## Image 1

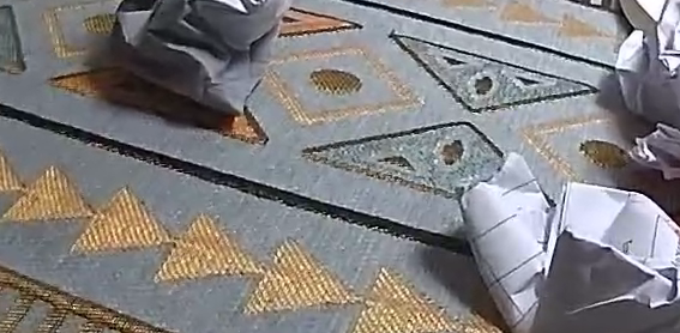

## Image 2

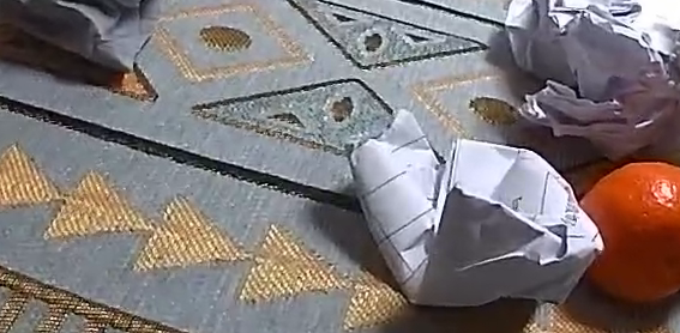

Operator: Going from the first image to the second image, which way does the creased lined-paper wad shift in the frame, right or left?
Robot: Left
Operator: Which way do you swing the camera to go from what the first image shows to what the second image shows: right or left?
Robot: Right
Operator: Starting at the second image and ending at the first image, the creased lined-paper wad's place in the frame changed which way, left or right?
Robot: Right
